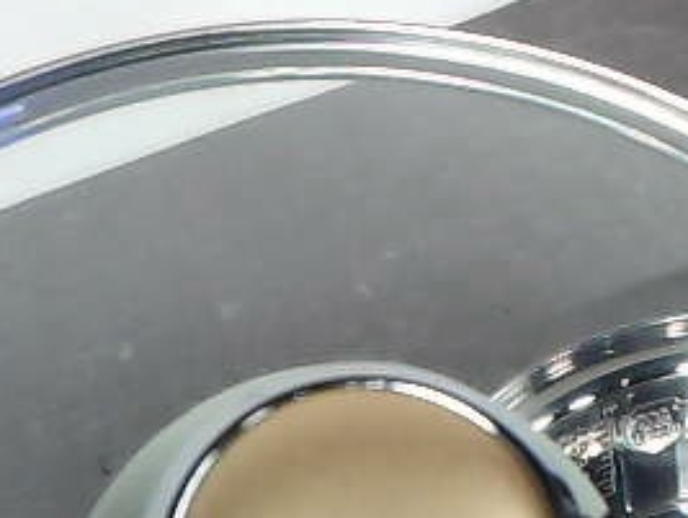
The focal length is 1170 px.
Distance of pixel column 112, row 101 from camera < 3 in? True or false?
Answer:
False.
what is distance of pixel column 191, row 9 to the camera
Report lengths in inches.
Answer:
31.1
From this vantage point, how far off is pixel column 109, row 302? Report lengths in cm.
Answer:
73.5
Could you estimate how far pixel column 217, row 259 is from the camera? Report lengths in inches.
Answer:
29.3
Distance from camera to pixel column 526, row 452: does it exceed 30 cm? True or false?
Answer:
False.
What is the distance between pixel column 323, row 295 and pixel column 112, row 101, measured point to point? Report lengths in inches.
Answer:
20.7
